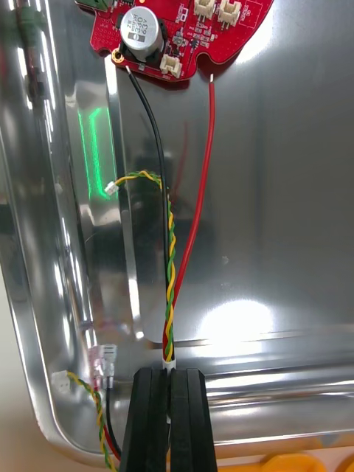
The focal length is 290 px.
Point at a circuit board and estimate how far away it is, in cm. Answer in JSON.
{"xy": [186, 35], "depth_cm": 12.7}
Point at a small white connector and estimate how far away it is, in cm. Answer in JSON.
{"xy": [173, 66], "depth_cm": 12.8}
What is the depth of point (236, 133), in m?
0.148
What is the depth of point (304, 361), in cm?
18.2
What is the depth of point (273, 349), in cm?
17.9
